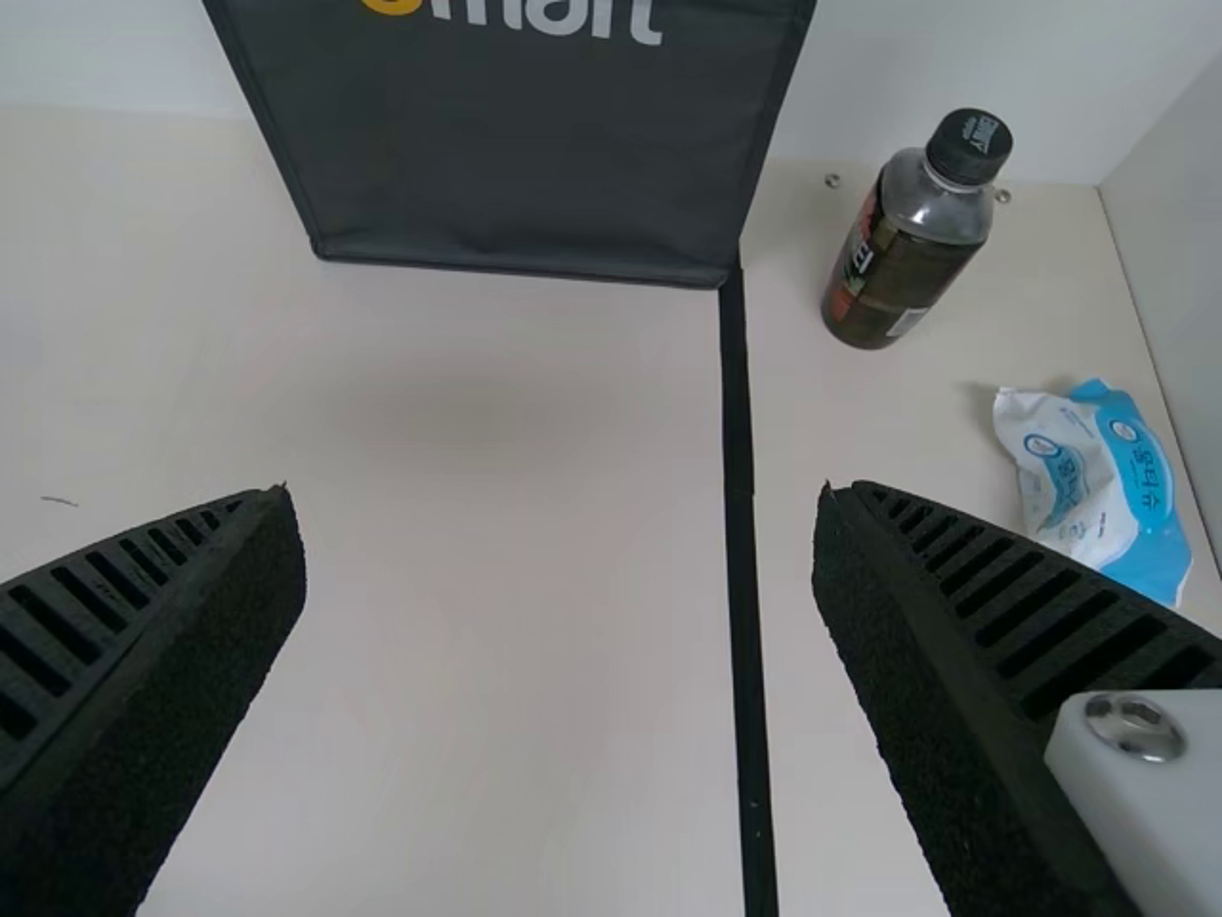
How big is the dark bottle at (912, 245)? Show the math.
Real span ≈ 16.5 cm
Opposite edges: (858, 347), (984, 111)
Span in pixels = √((984 - 858)² + (347 - 111)²) = 268 px
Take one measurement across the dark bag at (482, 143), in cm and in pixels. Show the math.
Real span ≈ 29.0 cm
Opposite edges: (268, 143), (766, 143)
Span in pixels = 766 - 268 = 498 px
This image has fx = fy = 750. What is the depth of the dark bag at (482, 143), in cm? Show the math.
Distance = focal length · real span / span in pixels = 750 · 29.0 / 498 = 43.7 cm
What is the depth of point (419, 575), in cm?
43.6
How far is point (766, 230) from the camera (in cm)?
56.8
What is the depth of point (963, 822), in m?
0.070
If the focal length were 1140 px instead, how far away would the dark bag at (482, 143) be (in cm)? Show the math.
Distance = focal length · real span / span in pixels = 1140 · 29.0 / 498 = 66.4 cm
